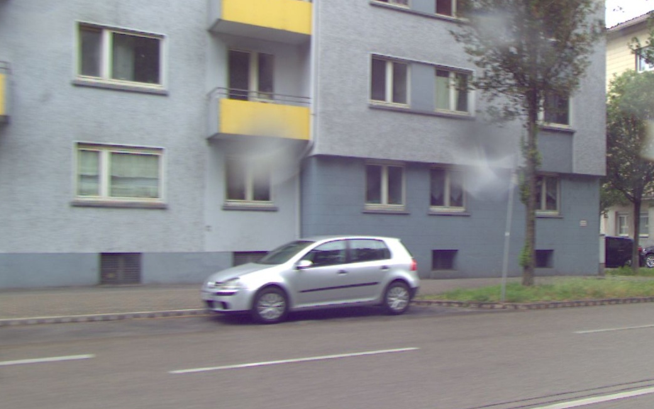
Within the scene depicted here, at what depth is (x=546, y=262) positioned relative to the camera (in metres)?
19.8

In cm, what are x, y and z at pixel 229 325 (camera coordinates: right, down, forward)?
(-157, 190, 1023)

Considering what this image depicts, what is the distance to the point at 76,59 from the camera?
15309 mm

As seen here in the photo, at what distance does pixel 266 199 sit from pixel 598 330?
32.5 feet

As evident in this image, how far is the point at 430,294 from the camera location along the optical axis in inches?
547

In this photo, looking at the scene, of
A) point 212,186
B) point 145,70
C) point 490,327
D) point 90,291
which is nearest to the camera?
point 490,327

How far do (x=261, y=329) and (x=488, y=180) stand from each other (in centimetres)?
1090

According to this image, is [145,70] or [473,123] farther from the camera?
[145,70]

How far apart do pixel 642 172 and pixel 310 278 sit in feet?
59.3

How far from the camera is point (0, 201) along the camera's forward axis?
14.4 metres

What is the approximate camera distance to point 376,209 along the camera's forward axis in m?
17.1

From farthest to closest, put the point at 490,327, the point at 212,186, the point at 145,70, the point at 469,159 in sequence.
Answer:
the point at 145,70
the point at 469,159
the point at 212,186
the point at 490,327

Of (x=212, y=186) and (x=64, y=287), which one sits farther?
(x=212, y=186)

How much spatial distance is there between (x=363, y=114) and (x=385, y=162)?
1484 mm

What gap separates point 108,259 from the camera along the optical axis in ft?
50.5

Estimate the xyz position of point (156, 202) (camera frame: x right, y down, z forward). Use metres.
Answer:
(-4.18, -0.03, 15.72)

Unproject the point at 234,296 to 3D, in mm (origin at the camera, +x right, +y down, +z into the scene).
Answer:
(-1519, 1479, 10432)

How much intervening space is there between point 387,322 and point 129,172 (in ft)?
27.3

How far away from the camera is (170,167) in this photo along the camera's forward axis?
1585cm

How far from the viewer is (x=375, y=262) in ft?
38.0

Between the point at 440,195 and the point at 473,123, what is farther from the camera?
the point at 440,195

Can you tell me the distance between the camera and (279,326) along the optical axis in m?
10.4

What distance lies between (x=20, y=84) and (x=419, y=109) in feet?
32.2
